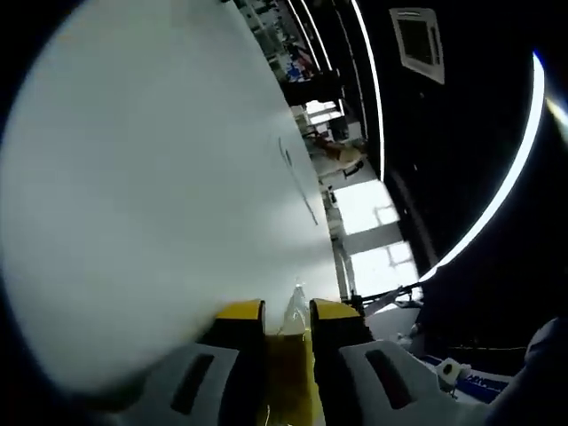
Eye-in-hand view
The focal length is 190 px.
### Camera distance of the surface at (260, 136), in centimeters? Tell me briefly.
Looks like 24.3 centimeters.

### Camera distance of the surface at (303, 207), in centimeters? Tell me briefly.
Looks like 43.0 centimeters.

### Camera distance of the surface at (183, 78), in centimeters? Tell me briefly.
Looks like 9.4 centimeters.

